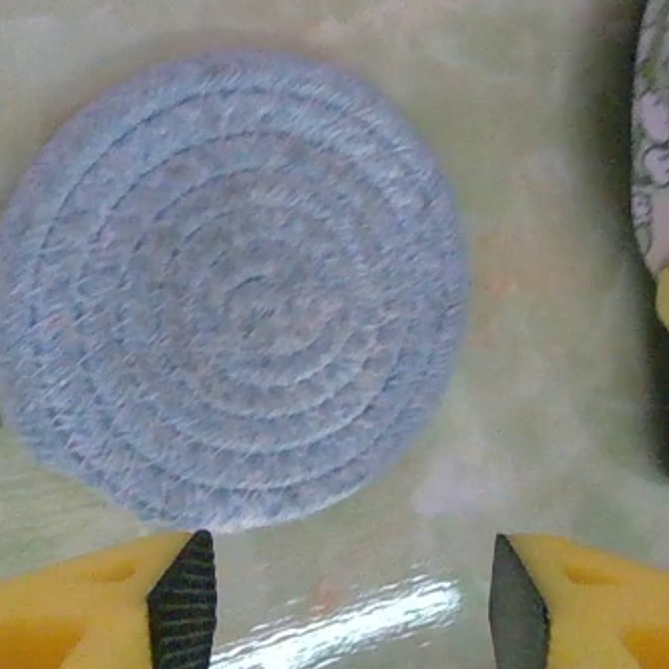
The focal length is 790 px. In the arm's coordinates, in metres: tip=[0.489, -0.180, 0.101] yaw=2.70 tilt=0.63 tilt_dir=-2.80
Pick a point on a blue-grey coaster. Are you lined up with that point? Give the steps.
Blue-grey coaster: pixel (228, 264)
Going straight down, the gripper lands at: (181, 387)
Gap right in the image: about 0.010 m
Gap up in the image: about 0.025 m
Image right, in the arm's axes = (cos(yaw), sin(yaw)) = (cos(2.70), sin(2.70)) = (-0.904, 0.427)
Image up, in the arm's axes = (-sin(yaw), cos(yaw)) = (-0.427, -0.904)
Move = gap right * image right + gap up * image up = 0.010 * (-0.904, 0.427) + 0.025 * (-0.427, -0.904) = (-0.020, -0.018) m
Target = tip + move = (0.489, -0.180) + (-0.020, -0.018) = (0.469, -0.198) m
Length of the move = sqrt((-0.020)^2 + (-0.018)^2) = 0.027 m
Lined up (within 0.02 m)? 0.027 >= 0.02, so no
